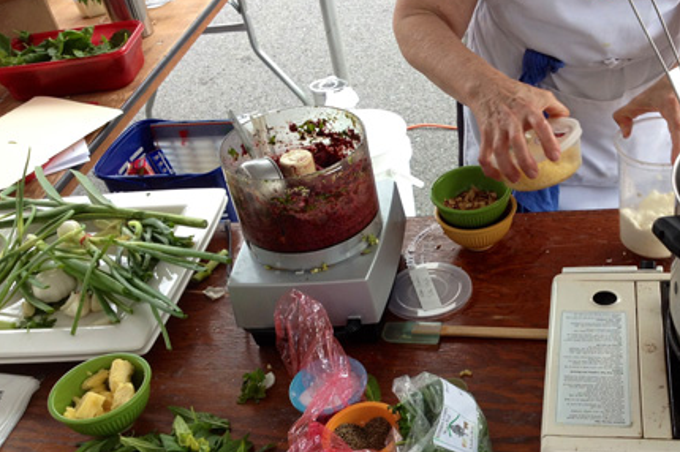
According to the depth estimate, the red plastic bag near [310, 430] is one hundred sixteen centimetres from the camera.
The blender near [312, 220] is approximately twenty centimetres in width.
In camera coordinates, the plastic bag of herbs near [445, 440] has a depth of one hundred ten centimetres.
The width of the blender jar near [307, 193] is twenty-one centimetres.
